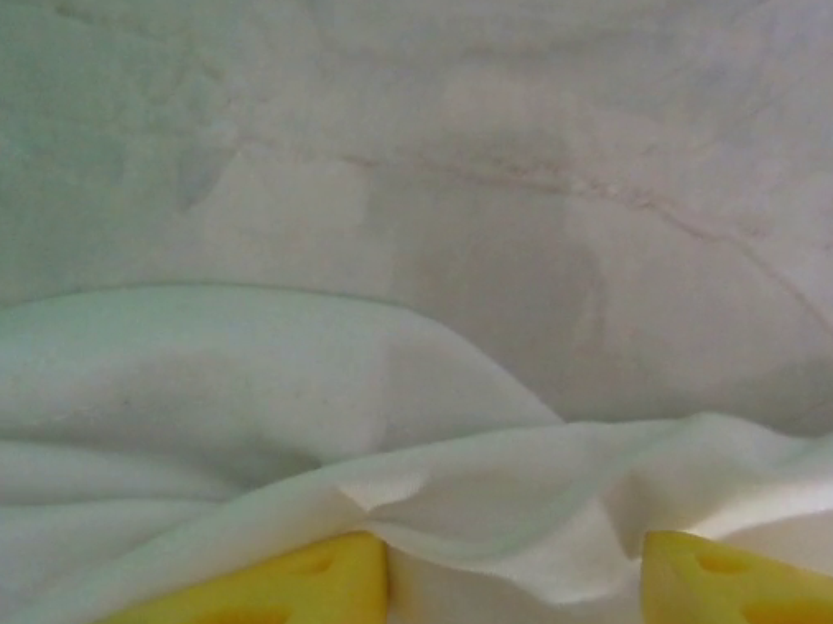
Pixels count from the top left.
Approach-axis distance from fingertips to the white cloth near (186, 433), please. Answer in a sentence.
Ignoring sideways offset, the white cloth near (186, 433) is ahead of the fingertips along the gripper's axis by 0.4 inches.
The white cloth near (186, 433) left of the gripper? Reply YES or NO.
YES
